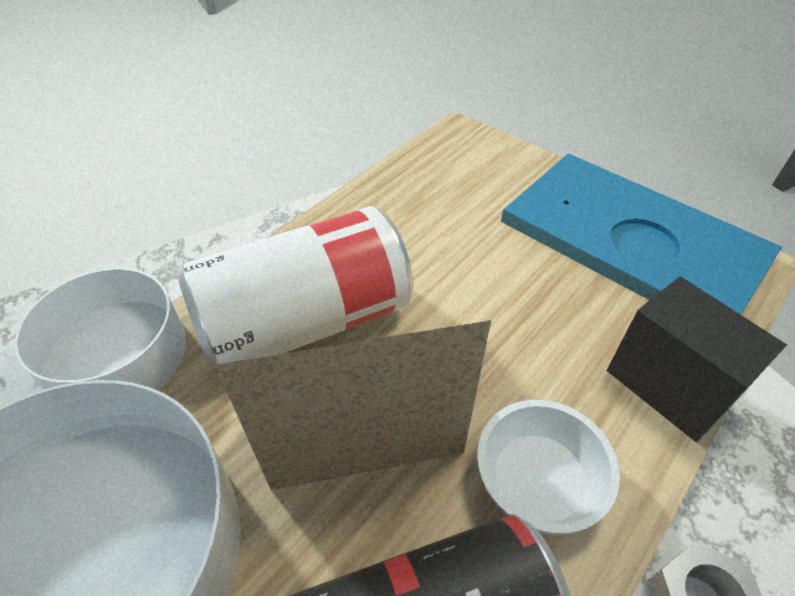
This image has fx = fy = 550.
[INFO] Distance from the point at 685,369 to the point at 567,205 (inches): 7 inches
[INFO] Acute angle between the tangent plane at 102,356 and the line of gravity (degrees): 90 degrees
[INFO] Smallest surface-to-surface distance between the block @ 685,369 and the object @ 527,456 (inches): 2 inches
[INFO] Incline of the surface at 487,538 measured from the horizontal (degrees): 40 degrees
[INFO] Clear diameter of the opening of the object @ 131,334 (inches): 3 inches
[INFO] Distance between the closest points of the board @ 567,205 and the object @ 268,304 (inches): 4 inches
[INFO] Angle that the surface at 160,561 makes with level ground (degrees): 0 degrees
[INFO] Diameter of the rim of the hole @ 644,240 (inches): 2 inches
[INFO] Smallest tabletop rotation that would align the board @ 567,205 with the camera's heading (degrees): 49 degrees
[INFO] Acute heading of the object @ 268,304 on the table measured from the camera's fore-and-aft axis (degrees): 64 degrees
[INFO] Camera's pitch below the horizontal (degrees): 49 degrees
